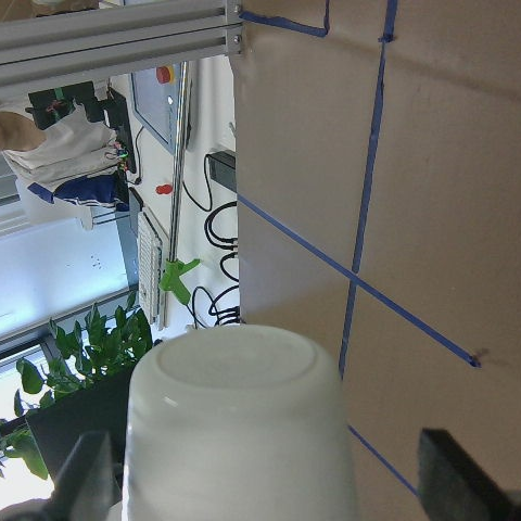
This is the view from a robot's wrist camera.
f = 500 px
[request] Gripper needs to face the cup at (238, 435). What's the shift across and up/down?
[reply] 0.008 meters left and 0.024 meters up
